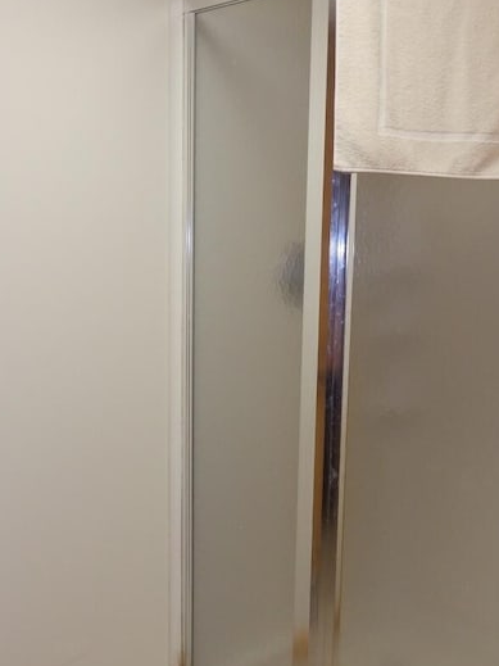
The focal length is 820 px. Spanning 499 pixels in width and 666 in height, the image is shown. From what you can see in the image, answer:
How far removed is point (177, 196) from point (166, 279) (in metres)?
0.20

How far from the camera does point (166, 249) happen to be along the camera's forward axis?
2.07 m

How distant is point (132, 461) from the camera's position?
2059 millimetres

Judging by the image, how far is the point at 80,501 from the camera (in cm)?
197

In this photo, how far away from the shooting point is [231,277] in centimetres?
199

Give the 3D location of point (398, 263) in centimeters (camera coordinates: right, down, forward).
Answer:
(32, -15, 177)

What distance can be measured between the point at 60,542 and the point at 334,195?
102cm

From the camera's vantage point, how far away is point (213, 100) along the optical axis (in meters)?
2.01

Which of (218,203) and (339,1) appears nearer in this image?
(339,1)

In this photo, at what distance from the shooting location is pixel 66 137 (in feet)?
6.10

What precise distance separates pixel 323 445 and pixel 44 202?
0.81m

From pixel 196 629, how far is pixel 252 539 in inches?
14.5

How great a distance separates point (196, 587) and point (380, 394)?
2.57 ft

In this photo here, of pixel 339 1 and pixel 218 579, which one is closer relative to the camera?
pixel 339 1

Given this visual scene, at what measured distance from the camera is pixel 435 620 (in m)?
1.85

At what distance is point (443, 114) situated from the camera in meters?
1.64

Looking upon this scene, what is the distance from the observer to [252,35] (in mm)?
1912

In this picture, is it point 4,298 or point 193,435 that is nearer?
point 4,298

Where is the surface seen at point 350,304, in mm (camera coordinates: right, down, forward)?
(217, -60, 1766)

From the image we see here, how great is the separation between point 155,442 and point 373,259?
746 mm

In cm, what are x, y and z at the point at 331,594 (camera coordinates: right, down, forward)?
(19, 60, 184)
